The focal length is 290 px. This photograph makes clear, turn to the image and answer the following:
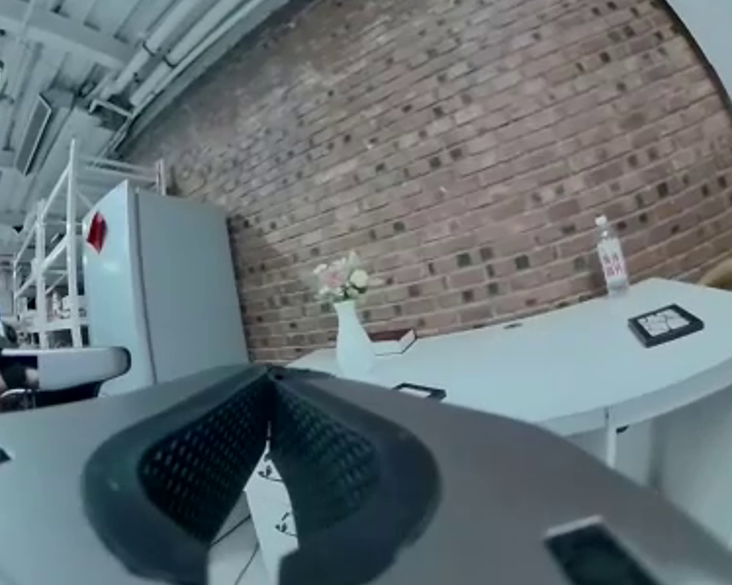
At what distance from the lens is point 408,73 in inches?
39.21

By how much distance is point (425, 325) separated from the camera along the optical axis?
1.119 m

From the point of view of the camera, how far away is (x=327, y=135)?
114.5cm

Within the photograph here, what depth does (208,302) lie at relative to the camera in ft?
3.735

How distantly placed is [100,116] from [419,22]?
2299 millimetres

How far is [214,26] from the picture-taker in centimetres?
102.1

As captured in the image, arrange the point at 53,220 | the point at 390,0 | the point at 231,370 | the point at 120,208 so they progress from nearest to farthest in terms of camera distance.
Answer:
1. the point at 231,370
2. the point at 120,208
3. the point at 390,0
4. the point at 53,220

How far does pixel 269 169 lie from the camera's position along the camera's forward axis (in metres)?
1.262

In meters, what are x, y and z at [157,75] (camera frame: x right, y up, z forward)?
(-1.219, 1.316, 1.156)

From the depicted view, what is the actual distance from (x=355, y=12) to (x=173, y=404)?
5.260 ft

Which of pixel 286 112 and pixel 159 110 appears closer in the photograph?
pixel 286 112

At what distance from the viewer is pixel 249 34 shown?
3.940 feet

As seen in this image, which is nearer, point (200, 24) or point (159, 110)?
point (200, 24)

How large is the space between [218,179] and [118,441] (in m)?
1.664

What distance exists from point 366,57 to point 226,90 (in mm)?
892

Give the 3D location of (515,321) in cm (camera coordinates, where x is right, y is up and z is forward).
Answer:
(48.3, -10.6, 99.1)

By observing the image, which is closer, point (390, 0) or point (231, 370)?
point (231, 370)

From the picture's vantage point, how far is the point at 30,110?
3.489 feet

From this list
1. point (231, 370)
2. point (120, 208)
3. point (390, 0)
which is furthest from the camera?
point (390, 0)

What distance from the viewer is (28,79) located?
2.677 ft

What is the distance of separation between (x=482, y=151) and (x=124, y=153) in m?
2.677

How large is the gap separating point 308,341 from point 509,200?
3.095ft

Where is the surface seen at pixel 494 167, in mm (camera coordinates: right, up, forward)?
(459, 398, 969)
